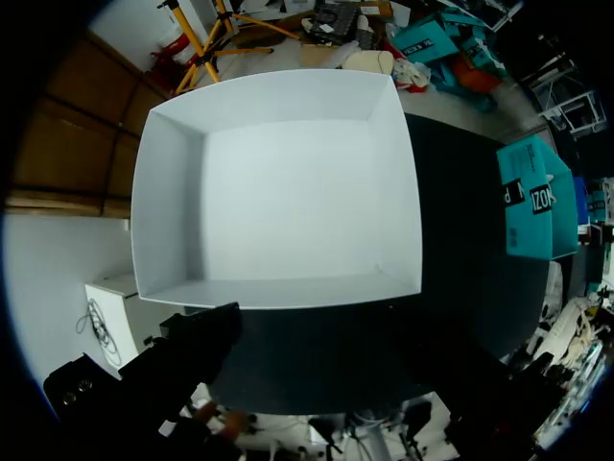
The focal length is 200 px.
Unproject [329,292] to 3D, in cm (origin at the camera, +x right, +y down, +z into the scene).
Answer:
(1.8, 7.0, 25.6)

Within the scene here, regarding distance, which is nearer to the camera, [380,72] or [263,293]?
[263,293]

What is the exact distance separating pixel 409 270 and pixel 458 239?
0.221 metres

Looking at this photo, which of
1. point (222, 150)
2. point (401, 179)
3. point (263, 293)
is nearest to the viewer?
point (401, 179)

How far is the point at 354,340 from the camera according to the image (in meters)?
0.349

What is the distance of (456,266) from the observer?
353 millimetres

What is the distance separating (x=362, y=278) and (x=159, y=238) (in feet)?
1.130

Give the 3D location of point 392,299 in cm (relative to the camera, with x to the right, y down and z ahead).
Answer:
(14.5, 11.5, 35.1)

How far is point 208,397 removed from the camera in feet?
1.149

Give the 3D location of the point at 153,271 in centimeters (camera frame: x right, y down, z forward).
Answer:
(-26.0, 5.3, 24.6)

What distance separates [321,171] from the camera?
0.341 m

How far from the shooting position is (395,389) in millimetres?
356

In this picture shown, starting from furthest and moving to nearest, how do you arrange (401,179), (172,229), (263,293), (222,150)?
(222,150) > (172,229) > (263,293) > (401,179)

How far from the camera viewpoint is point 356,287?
10.43 inches

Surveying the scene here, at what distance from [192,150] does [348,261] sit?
0.383m

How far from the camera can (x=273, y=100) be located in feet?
0.865

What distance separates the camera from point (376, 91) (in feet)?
0.792

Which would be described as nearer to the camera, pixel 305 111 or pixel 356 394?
pixel 305 111

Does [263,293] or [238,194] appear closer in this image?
[263,293]

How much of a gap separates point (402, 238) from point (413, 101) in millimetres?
434

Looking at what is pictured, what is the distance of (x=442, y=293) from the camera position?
1.159 feet

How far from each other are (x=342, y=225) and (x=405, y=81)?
0.426m

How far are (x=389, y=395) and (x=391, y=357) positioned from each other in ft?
0.419
